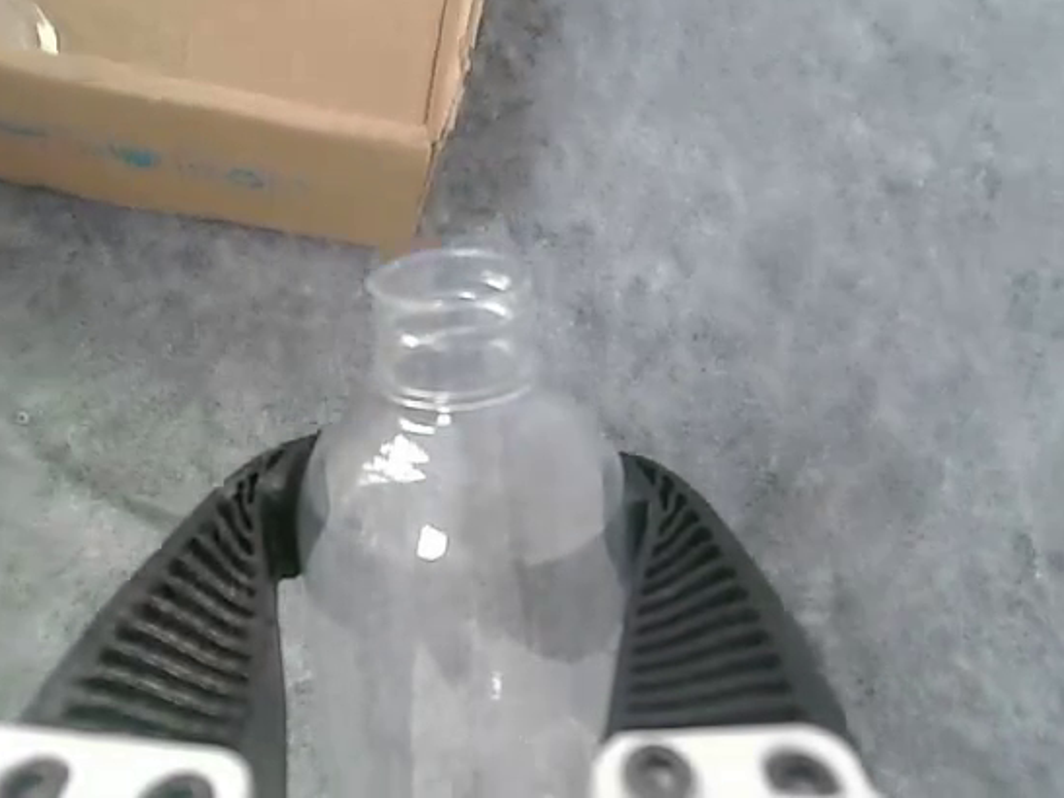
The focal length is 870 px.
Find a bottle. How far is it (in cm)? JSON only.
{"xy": [461, 501], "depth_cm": 12.0}
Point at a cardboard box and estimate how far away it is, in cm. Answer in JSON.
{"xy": [267, 24], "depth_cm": 24.6}
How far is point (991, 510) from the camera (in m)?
0.24
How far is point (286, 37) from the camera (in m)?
0.25
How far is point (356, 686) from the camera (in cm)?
12.2
